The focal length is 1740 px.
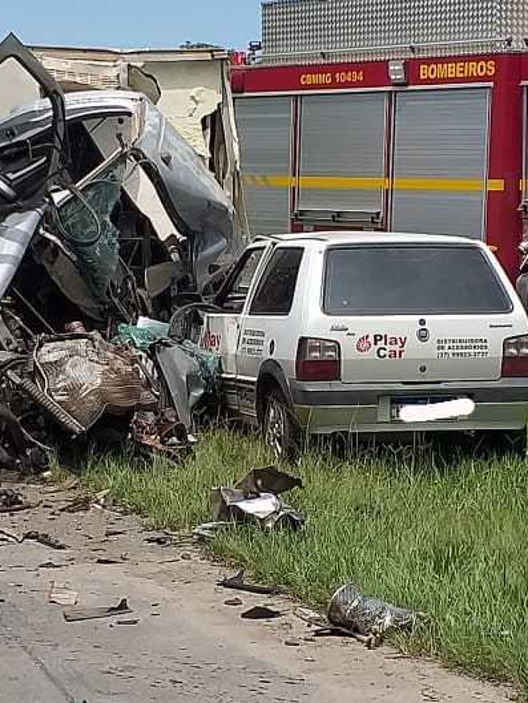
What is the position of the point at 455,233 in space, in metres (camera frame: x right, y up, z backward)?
(1.81, 1.12, -16.51)

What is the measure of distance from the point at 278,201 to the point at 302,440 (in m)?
8.65

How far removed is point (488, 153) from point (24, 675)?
411 inches

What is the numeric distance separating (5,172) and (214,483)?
3.19m

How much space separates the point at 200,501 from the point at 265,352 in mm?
1394

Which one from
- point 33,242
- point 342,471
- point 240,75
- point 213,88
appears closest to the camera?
point 342,471

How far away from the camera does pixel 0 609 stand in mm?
7572

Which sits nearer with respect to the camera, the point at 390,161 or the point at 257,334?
the point at 257,334

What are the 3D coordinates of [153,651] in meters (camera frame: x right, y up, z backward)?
(-0.44, -1.20, -6.95)

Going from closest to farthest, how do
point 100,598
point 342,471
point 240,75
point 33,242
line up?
point 100,598 < point 342,471 < point 33,242 < point 240,75

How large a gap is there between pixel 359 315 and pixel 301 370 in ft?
1.57

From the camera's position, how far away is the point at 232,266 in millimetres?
12263

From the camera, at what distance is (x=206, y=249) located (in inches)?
525

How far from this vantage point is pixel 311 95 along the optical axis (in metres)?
18.2

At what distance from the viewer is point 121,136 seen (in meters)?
12.7

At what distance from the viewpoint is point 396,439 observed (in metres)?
10.4

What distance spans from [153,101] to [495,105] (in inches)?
133

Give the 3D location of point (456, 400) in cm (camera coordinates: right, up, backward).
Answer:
(112, -29, -1021)

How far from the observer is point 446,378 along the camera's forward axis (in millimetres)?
10196

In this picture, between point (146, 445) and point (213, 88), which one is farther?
point (213, 88)

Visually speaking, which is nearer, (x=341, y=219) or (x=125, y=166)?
(x=125, y=166)

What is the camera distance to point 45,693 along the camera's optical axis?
20.6 ft

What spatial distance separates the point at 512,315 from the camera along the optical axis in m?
10.4
